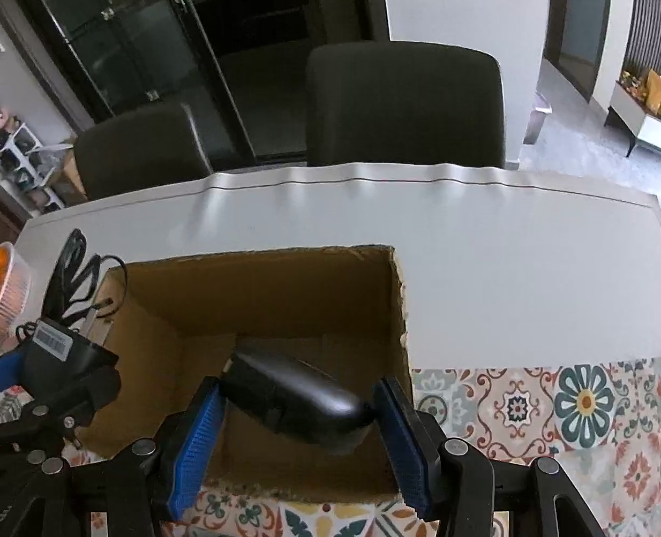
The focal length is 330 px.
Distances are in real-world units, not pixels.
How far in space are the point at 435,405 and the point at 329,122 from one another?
0.526 metres

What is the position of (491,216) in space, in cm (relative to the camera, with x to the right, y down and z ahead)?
(21.4, -7.2, 39.9)

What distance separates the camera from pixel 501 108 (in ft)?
1.669

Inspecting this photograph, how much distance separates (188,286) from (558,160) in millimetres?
1981

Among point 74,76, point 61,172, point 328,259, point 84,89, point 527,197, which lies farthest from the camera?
point 61,172

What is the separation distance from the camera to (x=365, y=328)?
30.4 centimetres

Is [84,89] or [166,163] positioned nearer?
[166,163]

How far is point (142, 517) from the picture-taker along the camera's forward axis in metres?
0.045

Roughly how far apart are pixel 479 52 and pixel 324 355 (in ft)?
1.922

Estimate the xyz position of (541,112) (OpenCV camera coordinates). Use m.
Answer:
(1.116, -0.833, 1.327)

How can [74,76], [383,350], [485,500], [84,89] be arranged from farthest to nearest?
1. [84,89]
2. [74,76]
3. [383,350]
4. [485,500]

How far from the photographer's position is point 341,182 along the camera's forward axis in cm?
46.4

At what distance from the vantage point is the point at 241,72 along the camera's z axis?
2.444 metres

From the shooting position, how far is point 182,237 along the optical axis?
1.492 feet

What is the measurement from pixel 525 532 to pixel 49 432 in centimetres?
15.4

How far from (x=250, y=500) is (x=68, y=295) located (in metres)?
0.254

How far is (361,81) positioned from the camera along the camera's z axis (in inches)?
21.20

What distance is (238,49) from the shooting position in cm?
265.0

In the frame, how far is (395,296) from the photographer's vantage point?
20.7 centimetres

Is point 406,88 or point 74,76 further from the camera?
point 74,76

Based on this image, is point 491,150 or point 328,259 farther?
point 491,150

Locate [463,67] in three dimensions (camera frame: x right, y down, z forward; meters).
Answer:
(0.246, -0.367, 0.484)

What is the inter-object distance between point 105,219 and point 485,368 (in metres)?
0.658
